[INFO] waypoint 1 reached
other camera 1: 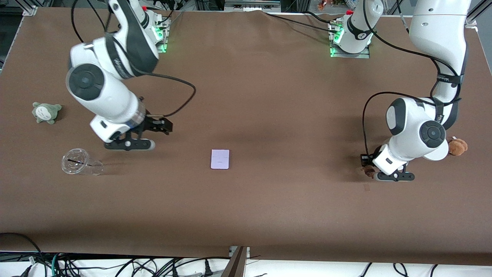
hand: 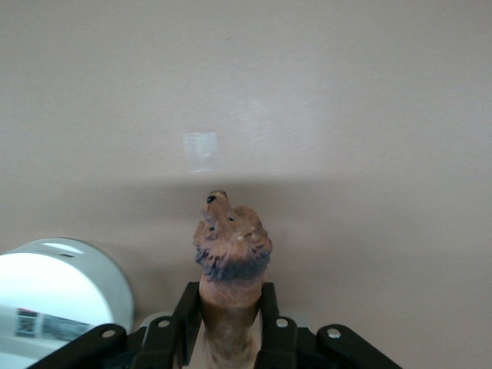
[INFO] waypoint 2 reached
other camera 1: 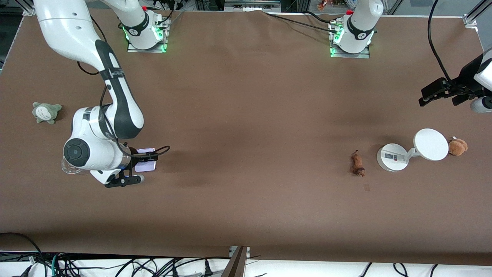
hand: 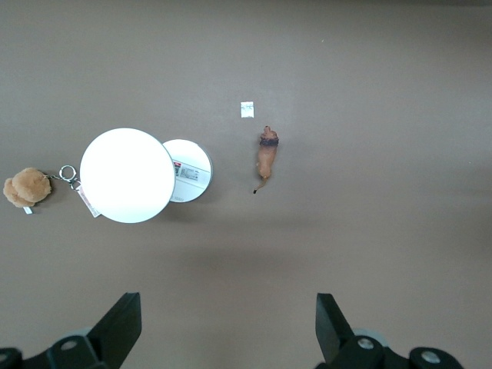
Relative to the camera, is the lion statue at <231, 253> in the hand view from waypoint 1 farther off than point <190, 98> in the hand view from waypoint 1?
no

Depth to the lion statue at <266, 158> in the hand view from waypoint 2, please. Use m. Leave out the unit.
0.535

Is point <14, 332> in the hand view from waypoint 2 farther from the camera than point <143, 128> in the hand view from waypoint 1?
yes

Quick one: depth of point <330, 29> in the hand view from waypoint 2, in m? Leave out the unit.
0.561

